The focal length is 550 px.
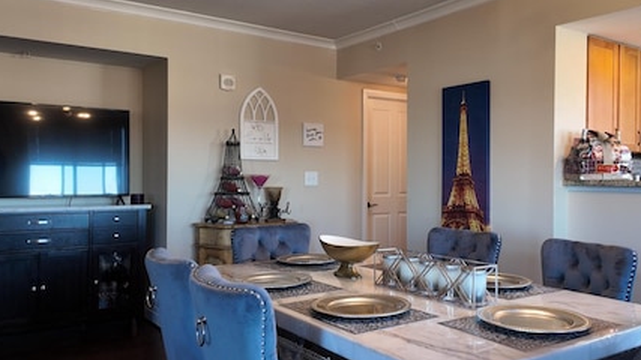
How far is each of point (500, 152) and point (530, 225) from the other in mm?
538

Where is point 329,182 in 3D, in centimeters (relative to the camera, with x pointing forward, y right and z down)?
(528, 10, 2)

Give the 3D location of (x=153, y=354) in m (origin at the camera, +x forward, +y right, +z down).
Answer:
(3.88, -1.12, 1.19)

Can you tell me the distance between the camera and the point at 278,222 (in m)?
4.71

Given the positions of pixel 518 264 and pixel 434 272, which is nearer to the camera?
pixel 434 272

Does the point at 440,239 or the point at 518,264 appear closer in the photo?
the point at 440,239

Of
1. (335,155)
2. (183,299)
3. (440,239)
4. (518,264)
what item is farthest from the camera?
(335,155)

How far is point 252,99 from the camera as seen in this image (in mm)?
4873

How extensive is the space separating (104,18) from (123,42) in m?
0.21

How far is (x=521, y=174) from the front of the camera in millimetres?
3477

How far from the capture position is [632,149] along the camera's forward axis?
3862mm

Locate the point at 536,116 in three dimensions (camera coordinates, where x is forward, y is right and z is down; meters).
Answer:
(3.36, 1.37, -0.40)

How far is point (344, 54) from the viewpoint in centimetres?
519

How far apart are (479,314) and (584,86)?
7.95 ft

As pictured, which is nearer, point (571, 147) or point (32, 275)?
point (571, 147)

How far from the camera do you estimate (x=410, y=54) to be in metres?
4.40

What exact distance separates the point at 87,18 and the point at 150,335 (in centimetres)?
240

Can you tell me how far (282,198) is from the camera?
5.01 meters

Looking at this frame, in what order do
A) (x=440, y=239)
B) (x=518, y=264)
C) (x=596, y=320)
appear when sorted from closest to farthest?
(x=596, y=320)
(x=440, y=239)
(x=518, y=264)

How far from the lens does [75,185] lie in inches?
175

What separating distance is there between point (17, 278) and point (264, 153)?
6.69ft

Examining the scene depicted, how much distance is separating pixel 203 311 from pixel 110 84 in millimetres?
3827

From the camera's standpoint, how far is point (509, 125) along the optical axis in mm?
3547
